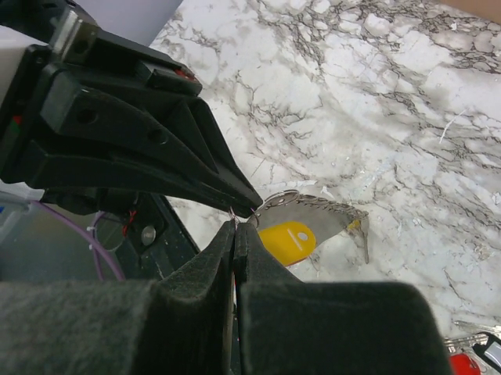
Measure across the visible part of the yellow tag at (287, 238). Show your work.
Real size ≈ 2.2 cm
Edges: (281, 223), (297, 261)
Size in the image = √((297 - 281)² + (261 - 223)²) = 41 px
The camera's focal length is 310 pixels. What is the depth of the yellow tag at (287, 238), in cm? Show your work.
Distance from the camera = focal length × real size / size in the image = 310 × 2.2 / 41 = 16.6 cm
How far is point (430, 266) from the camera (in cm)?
28.4
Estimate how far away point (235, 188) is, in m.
0.177
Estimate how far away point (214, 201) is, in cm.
17.7
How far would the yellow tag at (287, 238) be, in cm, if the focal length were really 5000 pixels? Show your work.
Distance from the camera = focal length × real size / size in the image = 5000 × 2.2 / 41 = 268.3 cm
